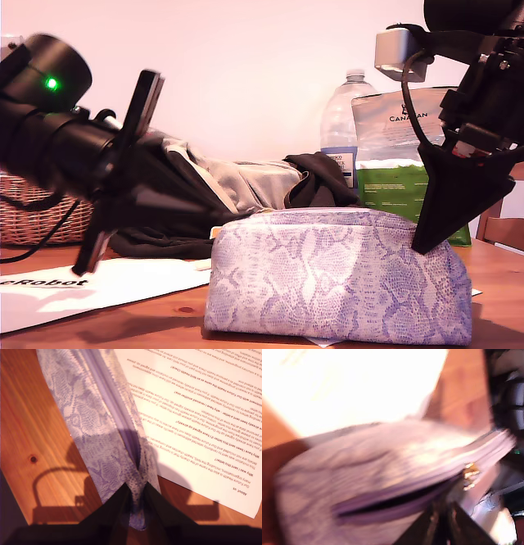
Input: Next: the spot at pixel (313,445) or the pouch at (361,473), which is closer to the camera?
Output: Closer: the pouch at (361,473)
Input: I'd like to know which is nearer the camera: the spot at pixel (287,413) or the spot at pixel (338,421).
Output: Should be the spot at pixel (287,413).
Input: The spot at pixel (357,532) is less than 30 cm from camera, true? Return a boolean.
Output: true
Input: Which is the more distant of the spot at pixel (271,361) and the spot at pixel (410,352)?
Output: That would be the spot at pixel (410,352).
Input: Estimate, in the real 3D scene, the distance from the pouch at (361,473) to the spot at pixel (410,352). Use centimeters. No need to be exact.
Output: It comes to 18 cm.
